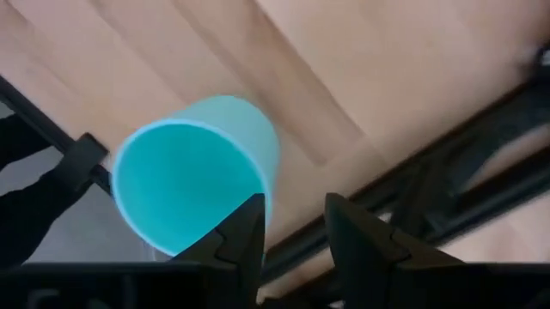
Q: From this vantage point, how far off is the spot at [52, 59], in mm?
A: 195 mm.
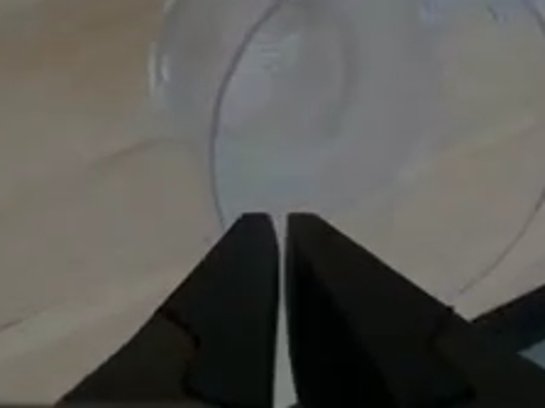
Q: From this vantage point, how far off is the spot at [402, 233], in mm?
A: 288 mm.
